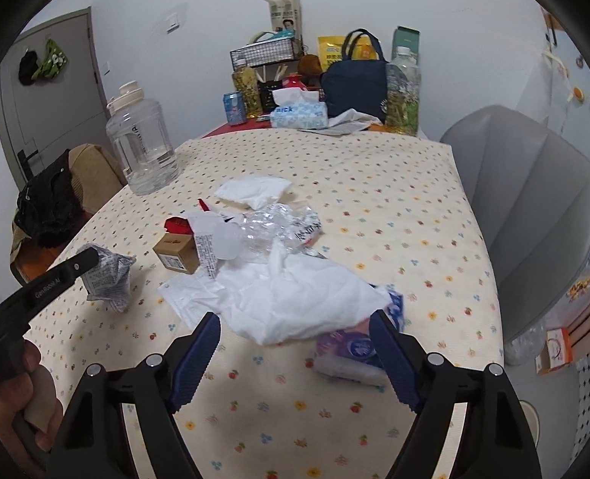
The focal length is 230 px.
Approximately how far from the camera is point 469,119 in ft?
1.348

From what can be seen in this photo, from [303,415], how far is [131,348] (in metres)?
0.163

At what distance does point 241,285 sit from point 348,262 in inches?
3.91

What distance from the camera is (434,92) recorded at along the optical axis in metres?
0.671

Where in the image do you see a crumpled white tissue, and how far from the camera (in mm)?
(294, 294), 155 mm

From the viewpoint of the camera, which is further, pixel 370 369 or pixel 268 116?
pixel 268 116

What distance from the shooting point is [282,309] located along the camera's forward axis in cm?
14.8

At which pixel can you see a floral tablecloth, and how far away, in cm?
(370, 203), 28.0 cm

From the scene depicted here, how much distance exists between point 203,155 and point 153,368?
51.8cm

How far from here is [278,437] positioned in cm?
10.8

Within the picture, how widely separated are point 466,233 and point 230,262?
0.270 metres

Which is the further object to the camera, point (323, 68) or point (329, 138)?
point (323, 68)

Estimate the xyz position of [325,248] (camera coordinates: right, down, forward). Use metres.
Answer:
(0.030, 0.009, 0.230)

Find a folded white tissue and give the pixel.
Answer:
(252, 192)

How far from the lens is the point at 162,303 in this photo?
0.196 metres

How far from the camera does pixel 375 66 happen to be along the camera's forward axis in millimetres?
462

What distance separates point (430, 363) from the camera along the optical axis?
2.52 inches

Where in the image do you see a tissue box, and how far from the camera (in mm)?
[299, 114], 503 mm

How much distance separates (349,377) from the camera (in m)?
0.129

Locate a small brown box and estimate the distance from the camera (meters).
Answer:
(176,252), 0.199 meters

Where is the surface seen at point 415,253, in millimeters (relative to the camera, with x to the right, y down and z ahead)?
(121, 13, 212)

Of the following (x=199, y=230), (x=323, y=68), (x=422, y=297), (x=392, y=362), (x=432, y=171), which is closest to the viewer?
(x=392, y=362)

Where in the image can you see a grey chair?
[529, 203]
